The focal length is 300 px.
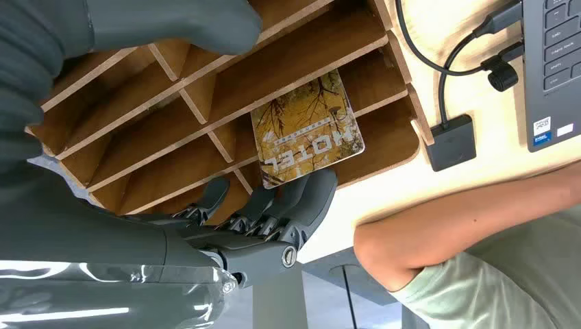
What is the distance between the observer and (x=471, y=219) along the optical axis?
0.32 m

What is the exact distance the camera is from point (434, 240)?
32.0cm

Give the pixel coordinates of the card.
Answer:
[307,127]

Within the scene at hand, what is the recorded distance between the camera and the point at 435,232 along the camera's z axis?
320mm

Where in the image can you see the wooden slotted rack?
(137, 130)
